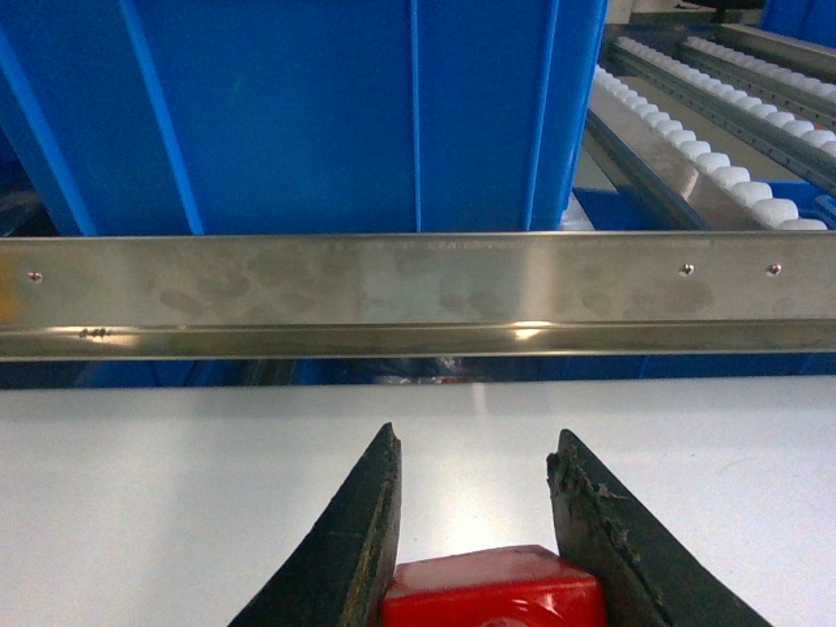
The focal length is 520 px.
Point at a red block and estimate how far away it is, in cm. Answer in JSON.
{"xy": [515, 587], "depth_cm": 7.0}
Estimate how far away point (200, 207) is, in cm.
30.3
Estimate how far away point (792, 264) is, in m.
0.326
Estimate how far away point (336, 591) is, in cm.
6.1
